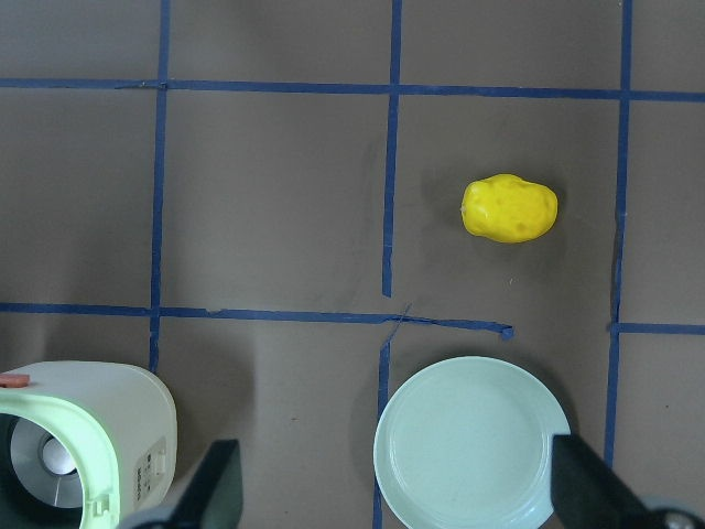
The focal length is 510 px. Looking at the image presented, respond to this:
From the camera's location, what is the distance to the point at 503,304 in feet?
1.739

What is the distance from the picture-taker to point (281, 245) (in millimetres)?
536

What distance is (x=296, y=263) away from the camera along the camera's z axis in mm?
536

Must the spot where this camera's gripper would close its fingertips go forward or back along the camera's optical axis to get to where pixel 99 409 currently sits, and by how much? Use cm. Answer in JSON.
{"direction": "forward", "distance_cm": 24.0}

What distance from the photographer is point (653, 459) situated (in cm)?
52.9

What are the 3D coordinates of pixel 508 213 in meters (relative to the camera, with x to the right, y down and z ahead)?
(0.138, -0.044, 0.472)

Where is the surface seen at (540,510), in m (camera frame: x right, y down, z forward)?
(0.185, 0.255, 0.519)

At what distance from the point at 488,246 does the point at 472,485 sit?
0.250 metres

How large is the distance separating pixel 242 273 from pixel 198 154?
134mm

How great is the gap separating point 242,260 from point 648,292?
0.423 meters

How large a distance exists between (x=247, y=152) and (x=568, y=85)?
13.38 inches

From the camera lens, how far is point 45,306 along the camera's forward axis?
54.6 cm

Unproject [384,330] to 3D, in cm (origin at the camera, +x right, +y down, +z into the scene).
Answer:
(2.7, 7.2, 53.5)

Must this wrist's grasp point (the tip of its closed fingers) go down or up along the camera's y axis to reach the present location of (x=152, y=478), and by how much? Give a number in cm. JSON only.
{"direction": "down", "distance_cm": 13.4}

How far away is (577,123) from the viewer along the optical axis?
0.523 m

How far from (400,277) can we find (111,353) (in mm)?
319

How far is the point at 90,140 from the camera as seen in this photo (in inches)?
21.25

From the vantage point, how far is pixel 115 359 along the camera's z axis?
0.545 meters

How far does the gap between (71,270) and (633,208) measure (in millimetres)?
596

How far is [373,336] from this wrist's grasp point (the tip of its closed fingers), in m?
0.376

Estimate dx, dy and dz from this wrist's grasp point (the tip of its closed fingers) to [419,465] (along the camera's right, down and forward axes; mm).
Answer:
(52, 153, 370)

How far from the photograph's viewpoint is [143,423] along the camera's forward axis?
44.6 cm
